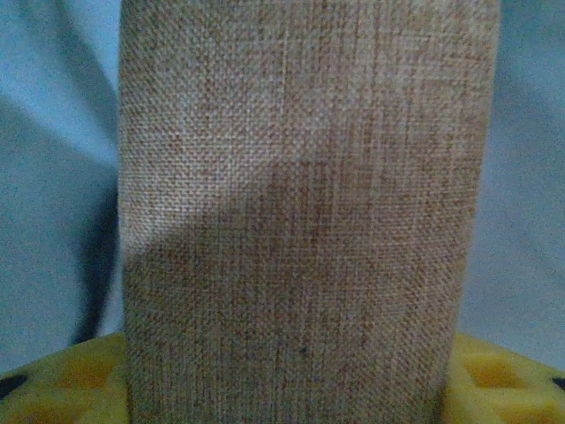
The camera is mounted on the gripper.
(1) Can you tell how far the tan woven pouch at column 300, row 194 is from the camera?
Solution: about 5.5 centimeters
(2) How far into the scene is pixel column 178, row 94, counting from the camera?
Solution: about 5.5 centimeters
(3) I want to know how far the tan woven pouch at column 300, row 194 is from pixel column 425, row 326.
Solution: about 3.3 centimeters
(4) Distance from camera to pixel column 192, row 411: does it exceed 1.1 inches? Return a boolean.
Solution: true
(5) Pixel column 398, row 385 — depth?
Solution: about 6.1 centimeters
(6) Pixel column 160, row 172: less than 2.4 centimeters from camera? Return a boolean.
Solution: false
